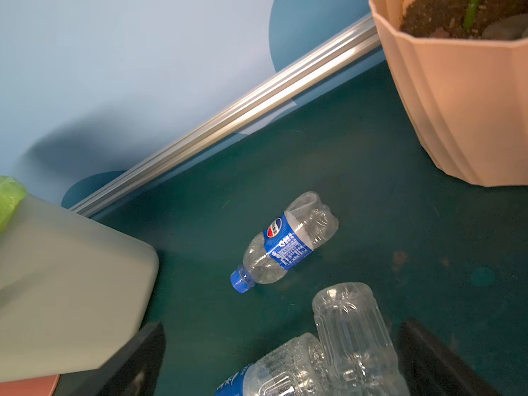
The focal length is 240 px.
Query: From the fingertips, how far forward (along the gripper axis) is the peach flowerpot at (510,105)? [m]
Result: 0.084
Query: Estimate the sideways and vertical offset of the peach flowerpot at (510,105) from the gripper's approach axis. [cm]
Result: right: 14.0 / up: 6.8
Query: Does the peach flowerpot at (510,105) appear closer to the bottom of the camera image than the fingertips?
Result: no
